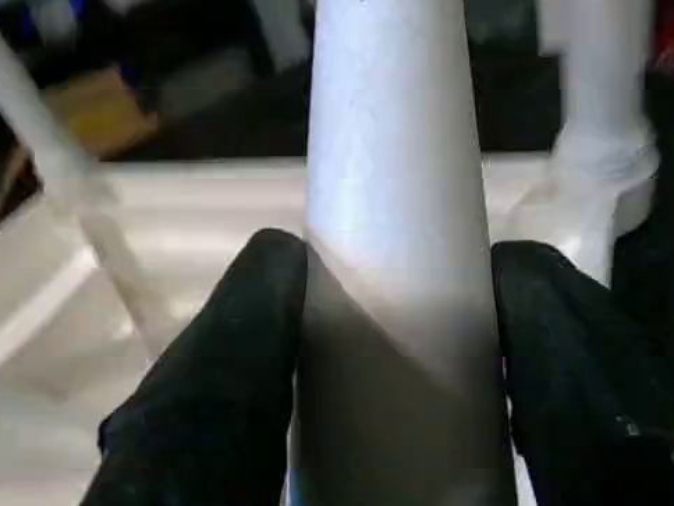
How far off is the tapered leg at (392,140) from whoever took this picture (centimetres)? 10.2 centimetres
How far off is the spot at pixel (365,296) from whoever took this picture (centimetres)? 9.2 centimetres
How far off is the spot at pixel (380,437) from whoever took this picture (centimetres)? 8.6 centimetres
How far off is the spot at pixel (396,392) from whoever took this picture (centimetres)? 8.6 centimetres
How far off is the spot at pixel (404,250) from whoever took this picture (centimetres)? 9.3 centimetres
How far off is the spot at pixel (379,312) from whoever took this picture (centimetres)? 9.0 centimetres
